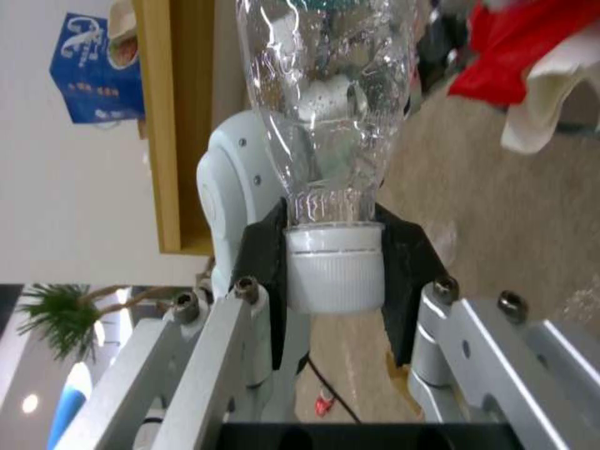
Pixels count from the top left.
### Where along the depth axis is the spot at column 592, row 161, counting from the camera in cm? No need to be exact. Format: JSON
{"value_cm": 42}

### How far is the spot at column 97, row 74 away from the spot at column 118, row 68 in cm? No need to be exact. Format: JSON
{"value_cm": 7}

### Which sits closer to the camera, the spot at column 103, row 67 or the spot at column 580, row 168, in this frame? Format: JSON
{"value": "spot at column 580, row 168"}

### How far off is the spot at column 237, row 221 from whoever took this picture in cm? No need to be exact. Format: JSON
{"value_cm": 25}

